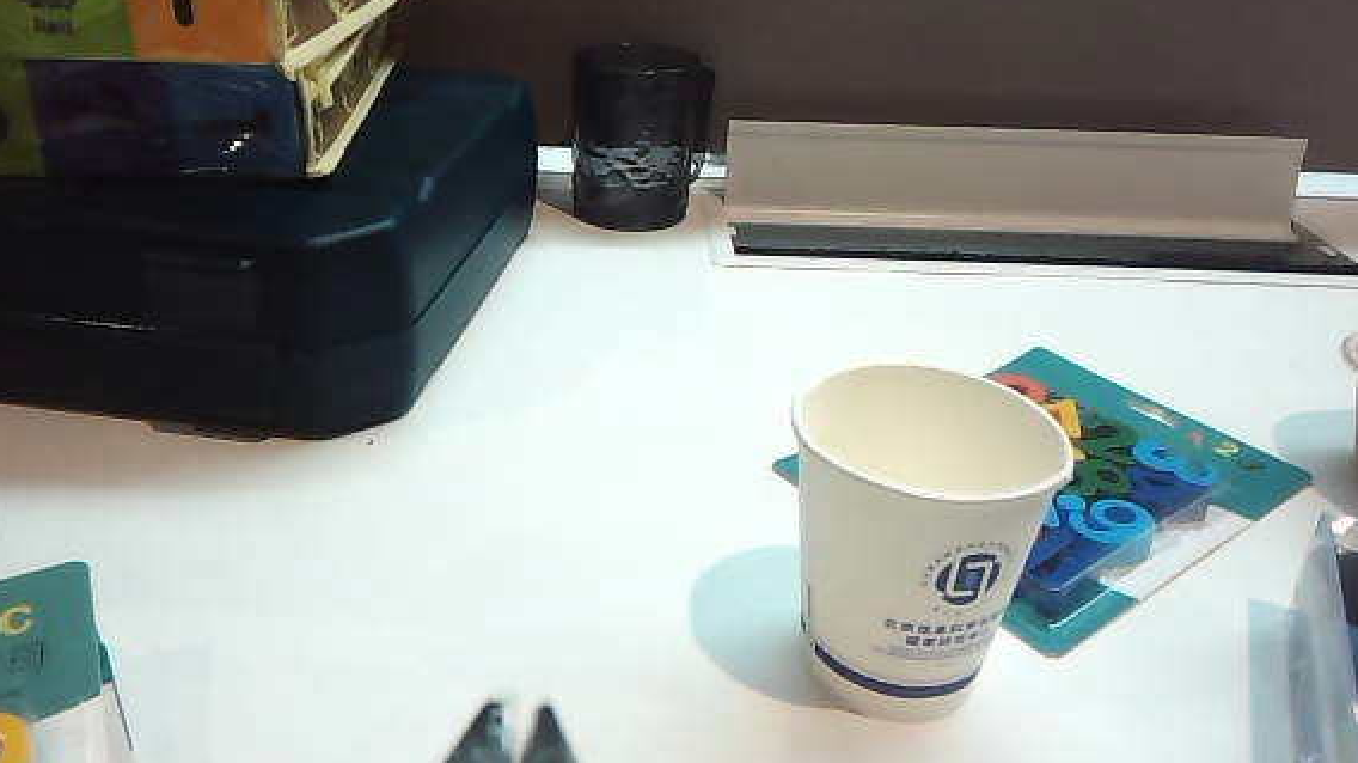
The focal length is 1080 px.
length of the paper cup: 10.0 centimeters
the paper cup span across: 6.4 centimeters
